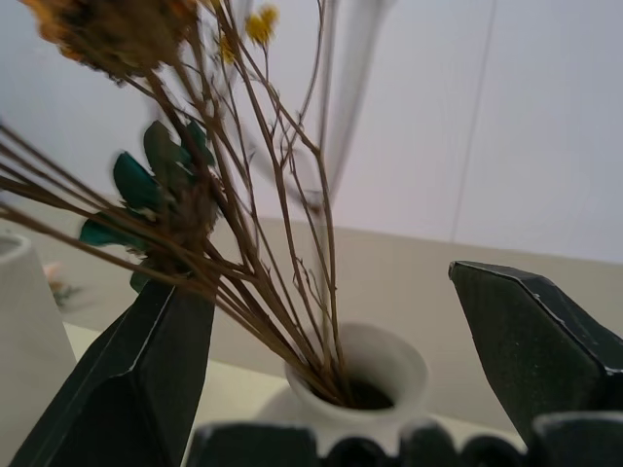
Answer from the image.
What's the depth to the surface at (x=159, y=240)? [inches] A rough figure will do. 3 inches
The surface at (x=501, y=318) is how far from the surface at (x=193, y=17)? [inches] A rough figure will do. 4 inches
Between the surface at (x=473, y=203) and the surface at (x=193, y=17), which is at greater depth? The surface at (x=473, y=203)
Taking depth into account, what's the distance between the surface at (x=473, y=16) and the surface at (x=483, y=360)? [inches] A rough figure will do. 23 inches
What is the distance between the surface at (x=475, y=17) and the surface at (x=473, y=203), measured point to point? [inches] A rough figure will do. 11 inches
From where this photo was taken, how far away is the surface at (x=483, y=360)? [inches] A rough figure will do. 3 inches
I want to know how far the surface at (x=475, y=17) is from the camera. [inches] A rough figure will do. 21 inches
